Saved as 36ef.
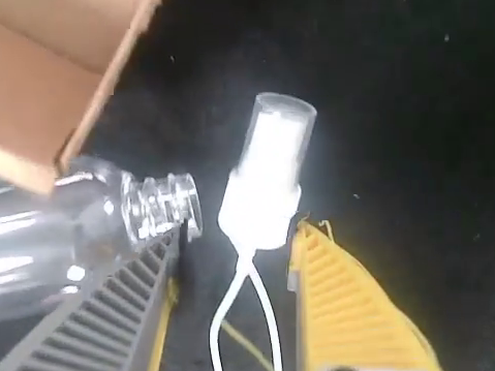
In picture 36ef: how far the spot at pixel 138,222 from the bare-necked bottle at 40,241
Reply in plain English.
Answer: The distance is about 2.8 cm.
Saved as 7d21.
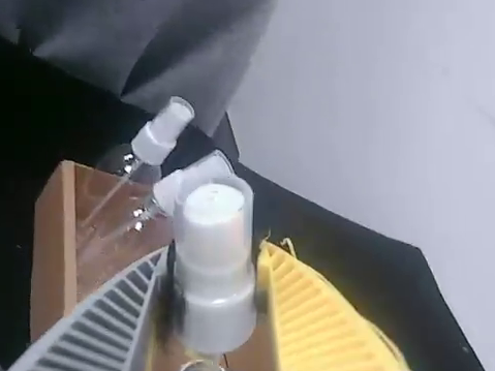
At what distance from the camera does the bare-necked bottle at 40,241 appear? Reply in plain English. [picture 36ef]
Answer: Around 13.3 cm.
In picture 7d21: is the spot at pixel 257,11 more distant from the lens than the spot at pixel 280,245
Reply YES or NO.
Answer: NO
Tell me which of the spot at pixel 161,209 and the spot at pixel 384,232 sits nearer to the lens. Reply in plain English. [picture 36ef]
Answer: It's the spot at pixel 161,209.
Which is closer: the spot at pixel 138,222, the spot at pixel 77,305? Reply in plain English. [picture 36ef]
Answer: Should be the spot at pixel 77,305.
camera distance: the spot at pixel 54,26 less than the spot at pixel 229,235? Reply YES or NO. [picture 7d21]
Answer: NO
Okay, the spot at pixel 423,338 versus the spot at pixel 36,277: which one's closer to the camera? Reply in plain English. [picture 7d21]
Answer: That would be the spot at pixel 36,277.
